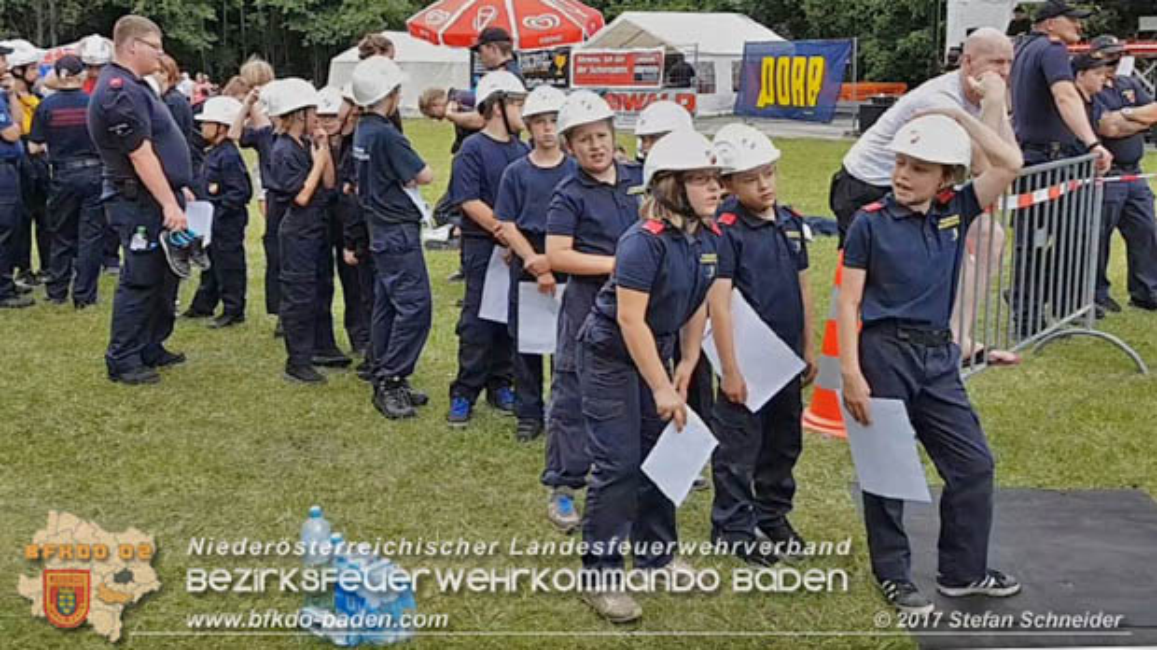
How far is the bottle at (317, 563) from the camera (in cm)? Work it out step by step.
Endpoints: (316, 505), (316, 608)
Physical span ≈ 36.4 cm
Span in the image = 608 - 505 = 103 px
Focal length ≈ 1220 px
Depth = focal length × physical span / span in the image = 1220 × 36.4 / 103 = 431.1 cm
